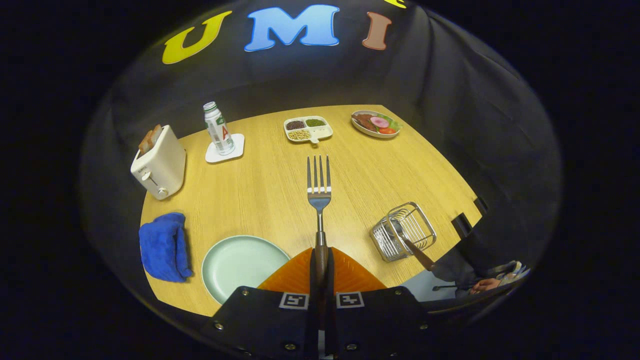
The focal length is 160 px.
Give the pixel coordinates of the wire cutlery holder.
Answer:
[403,231]

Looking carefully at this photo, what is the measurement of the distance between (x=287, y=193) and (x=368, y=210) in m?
0.189

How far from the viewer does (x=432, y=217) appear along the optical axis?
1.123 ft

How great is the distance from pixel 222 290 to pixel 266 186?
11.41 inches

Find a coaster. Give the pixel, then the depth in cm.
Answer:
(237, 152), 44.2 cm

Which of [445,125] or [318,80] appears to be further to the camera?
[445,125]

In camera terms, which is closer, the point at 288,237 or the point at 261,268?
the point at 261,268

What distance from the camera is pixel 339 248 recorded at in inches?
11.61

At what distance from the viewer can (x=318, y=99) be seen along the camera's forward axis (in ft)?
2.113

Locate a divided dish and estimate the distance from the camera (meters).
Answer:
(307, 129), 0.535 meters

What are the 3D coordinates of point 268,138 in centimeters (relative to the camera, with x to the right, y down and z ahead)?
(-18.4, -18.4, 50.8)

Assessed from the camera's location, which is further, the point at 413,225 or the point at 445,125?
the point at 445,125

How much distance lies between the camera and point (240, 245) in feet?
0.860

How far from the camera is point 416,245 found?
29.1 cm

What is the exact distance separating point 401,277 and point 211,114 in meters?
0.633

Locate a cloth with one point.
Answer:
(164,245)

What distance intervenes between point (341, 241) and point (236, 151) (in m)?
0.415

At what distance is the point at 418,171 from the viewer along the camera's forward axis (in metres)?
0.452

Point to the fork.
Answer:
(322, 191)

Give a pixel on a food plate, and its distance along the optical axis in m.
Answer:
(375, 123), 0.577 m

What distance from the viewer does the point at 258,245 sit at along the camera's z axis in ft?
0.878

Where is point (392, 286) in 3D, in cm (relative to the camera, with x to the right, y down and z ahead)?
(13.1, 21.9, 23.7)

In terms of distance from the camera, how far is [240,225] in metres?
0.304
